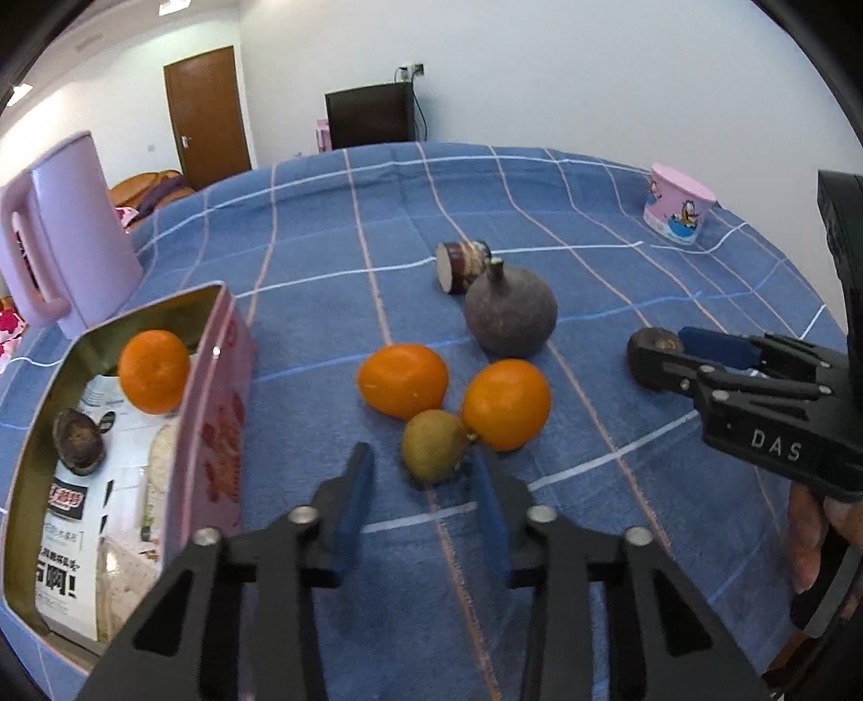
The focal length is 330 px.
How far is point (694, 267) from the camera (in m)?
0.267
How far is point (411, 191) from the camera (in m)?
0.322
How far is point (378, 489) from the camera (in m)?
0.125
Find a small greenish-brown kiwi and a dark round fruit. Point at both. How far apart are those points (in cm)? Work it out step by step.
Small greenish-brown kiwi: pixel (435, 453), depth ≈ 11.6 cm
Dark round fruit: pixel (649, 338), depth ≈ 15.4 cm
Gap across the image ≈ 13.3 cm
Depth gap = 15.4 − 11.6 = 3.8 cm
Straight-line distance = √(gap across the image² + depth gap²) = √(13.3² + 3.8²) = 13.8 cm
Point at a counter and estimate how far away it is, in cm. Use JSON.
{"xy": [335, 227], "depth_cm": 29.5}
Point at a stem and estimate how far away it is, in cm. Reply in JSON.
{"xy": [496, 268], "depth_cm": 14.0}
